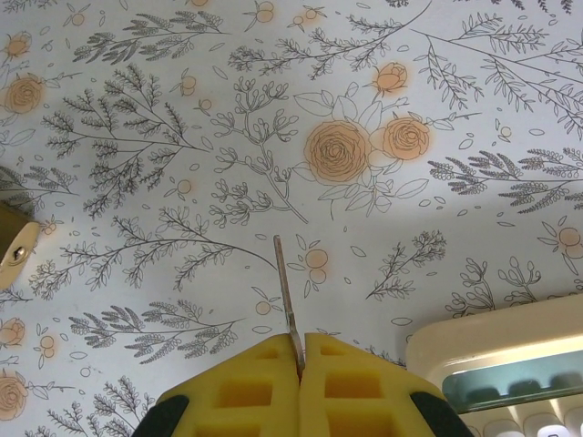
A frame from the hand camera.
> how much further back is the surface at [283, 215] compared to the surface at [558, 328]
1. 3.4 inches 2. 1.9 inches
2
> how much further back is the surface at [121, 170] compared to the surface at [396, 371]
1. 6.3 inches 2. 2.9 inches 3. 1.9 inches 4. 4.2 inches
1
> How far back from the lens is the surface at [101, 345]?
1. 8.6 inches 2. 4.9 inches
1
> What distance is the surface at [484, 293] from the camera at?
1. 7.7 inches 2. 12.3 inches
1
